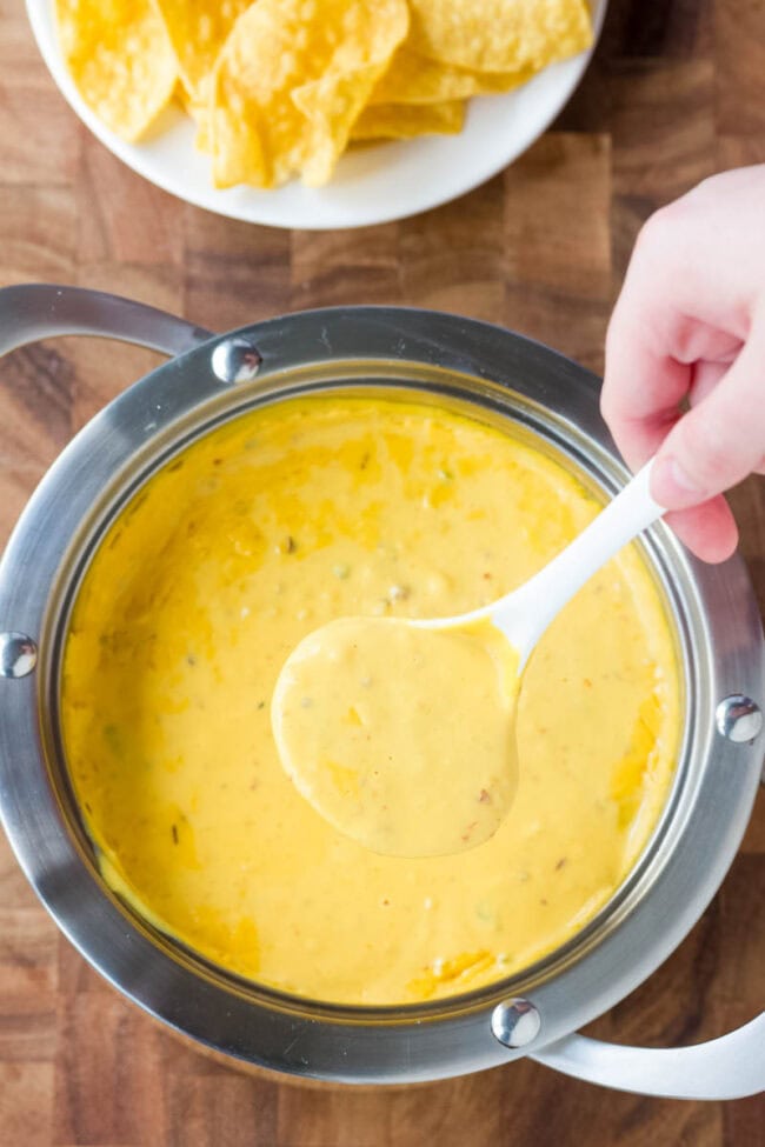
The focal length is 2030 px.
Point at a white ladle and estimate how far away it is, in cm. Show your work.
Location: (431, 702)
Edge pixels: (318, 808), (650, 494)
Span in pixels = √((650 − 318)² + (808 − 494)²) = 457 px
Real span ≈ 12.8 cm
Depth = focal length × real span / span in pixels = 2030 × 12.8 / 457 = 56.9 cm
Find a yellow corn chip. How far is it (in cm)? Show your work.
Location: (438, 81)
Edge pixels: (379, 81), (530, 78)
Span in pixels = √((530 − 379)² + (81 − 78)²) = 151 px
Real span ≈ 4.6 cm
Depth = focal length × real span / span in pixels = 2030 × 4.6 / 151 = 61.8 cm
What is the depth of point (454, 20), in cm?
61.6
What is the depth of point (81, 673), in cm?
60.6
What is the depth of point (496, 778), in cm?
56.9
